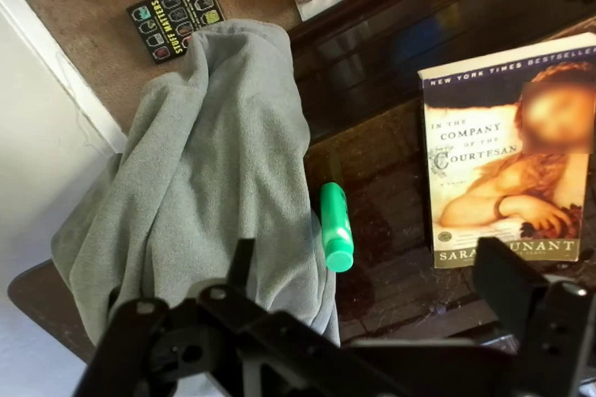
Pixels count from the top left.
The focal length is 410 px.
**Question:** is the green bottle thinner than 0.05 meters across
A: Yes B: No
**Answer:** A

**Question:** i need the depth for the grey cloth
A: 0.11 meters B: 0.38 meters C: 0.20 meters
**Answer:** B

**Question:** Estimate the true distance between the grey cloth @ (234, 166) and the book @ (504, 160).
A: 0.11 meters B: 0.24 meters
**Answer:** B

